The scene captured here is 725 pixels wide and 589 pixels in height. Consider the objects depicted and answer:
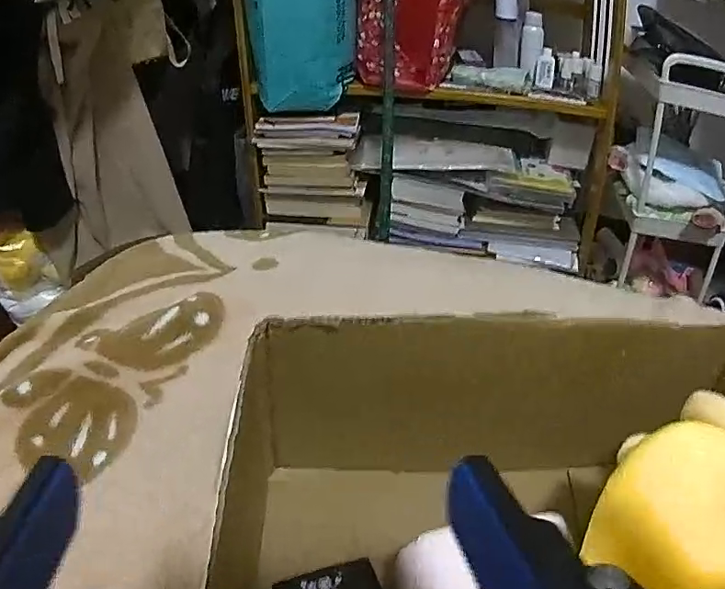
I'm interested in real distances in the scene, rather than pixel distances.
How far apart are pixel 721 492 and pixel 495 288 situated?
1.029 feet

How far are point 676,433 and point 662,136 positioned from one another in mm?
982

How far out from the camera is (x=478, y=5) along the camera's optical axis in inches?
39.12

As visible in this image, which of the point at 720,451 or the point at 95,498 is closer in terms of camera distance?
the point at 720,451

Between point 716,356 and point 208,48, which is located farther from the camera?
point 208,48

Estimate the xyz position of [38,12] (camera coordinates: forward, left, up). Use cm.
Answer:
(74.4, 51.5, 48.2)

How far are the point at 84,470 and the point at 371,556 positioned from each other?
18.0 cm

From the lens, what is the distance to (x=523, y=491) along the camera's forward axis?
29.1cm

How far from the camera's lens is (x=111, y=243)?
3.524 ft

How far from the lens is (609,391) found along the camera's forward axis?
261mm

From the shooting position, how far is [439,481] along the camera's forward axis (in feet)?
0.960

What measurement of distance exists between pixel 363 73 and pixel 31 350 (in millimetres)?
773

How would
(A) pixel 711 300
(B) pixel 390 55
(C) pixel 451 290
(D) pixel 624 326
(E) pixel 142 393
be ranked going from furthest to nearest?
1. (A) pixel 711 300
2. (B) pixel 390 55
3. (C) pixel 451 290
4. (E) pixel 142 393
5. (D) pixel 624 326

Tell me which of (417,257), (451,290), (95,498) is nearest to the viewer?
(95,498)

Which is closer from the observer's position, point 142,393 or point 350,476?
point 350,476

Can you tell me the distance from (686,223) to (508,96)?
0.387 m

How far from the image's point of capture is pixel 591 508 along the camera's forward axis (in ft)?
0.925

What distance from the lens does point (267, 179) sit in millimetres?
1082

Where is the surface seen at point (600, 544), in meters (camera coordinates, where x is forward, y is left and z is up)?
(0.192, -0.096, -0.094)

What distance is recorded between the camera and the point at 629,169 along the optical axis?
2.990 feet

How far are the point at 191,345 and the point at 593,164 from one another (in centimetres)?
90.8

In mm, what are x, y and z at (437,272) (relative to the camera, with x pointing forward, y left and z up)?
(490, -66, 19)

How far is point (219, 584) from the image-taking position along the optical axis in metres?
0.148
